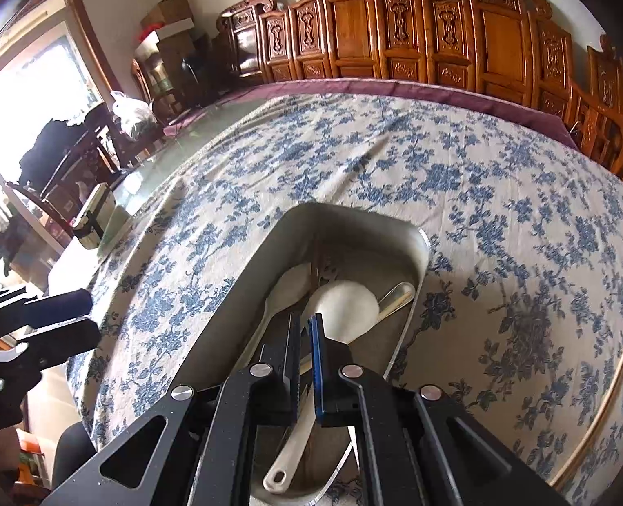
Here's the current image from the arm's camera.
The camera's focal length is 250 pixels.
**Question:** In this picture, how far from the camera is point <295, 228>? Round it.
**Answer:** It's roughly 9 in from the lens.

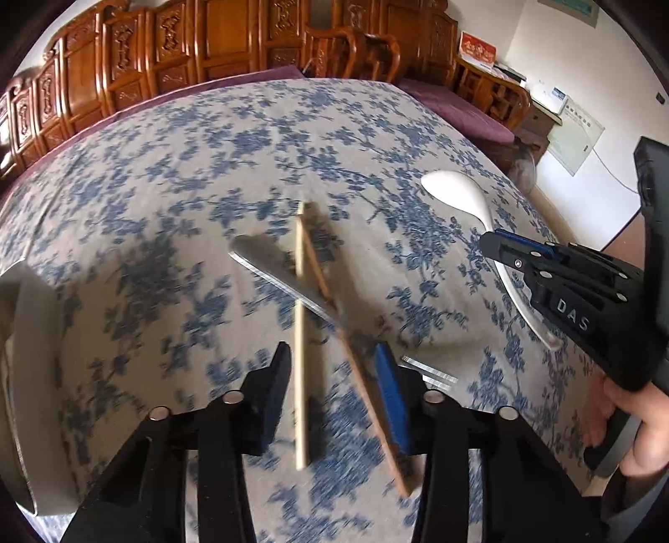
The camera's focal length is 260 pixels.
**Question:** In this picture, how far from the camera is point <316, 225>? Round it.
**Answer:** It's roughly 8 in from the lens.

